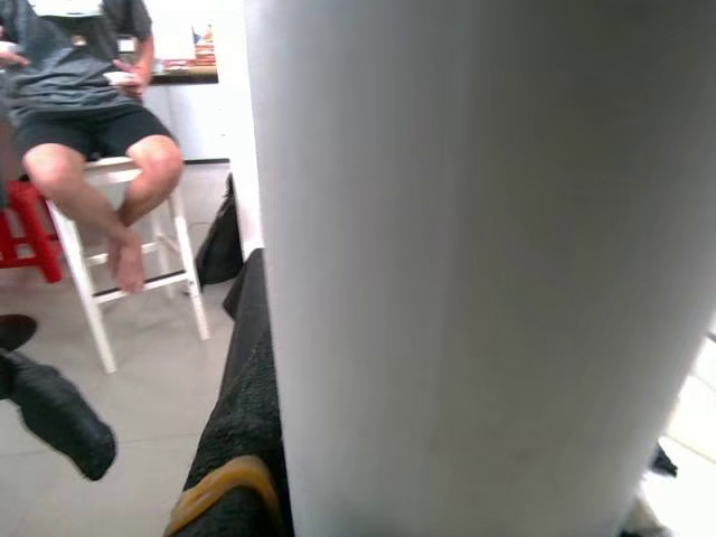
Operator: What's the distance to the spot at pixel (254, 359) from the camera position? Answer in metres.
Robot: 0.074
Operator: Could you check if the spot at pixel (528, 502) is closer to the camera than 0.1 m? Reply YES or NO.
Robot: YES
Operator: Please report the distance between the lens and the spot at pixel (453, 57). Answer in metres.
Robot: 0.040
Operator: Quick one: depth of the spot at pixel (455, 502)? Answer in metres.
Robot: 0.060
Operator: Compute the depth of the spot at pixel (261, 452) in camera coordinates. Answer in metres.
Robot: 0.066
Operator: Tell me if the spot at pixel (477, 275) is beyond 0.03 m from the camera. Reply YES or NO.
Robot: YES
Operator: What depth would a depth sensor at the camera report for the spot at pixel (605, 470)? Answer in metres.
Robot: 0.061
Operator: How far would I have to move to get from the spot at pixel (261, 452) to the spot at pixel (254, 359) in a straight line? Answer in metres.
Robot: 0.015
